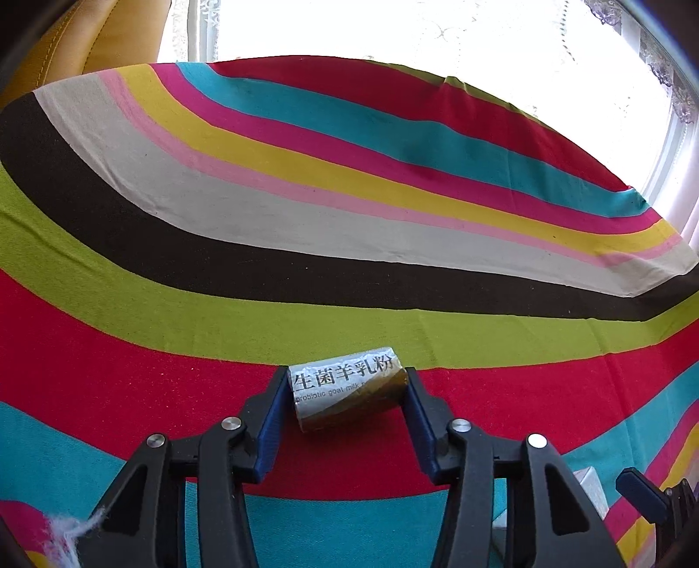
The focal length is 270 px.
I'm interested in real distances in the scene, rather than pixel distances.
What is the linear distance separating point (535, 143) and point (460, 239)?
0.856 ft

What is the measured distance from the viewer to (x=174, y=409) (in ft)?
0.359

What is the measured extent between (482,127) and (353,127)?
17.9cm

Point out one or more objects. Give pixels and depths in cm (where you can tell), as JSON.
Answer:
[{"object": "striped tablecloth", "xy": [350, 271], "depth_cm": 18.5}, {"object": "white fluff", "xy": [66, 538]}]

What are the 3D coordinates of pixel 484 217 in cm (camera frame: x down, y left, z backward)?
(-9.6, -15.9, -26.8)

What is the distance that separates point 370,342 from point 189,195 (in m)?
0.172

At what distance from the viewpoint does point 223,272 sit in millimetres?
164

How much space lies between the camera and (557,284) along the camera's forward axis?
8.36 inches

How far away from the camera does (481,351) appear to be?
0.504ft

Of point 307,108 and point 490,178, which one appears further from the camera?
point 490,178

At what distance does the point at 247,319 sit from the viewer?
150 millimetres

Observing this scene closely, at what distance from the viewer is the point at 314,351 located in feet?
0.470

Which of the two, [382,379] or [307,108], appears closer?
[382,379]

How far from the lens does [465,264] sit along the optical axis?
0.207 m

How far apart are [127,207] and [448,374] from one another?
23.2 centimetres

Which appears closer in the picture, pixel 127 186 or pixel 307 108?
pixel 127 186

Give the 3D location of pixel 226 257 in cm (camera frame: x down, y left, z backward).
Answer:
(-3.1, 8.1, -17.1)

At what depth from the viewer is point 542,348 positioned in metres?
0.159
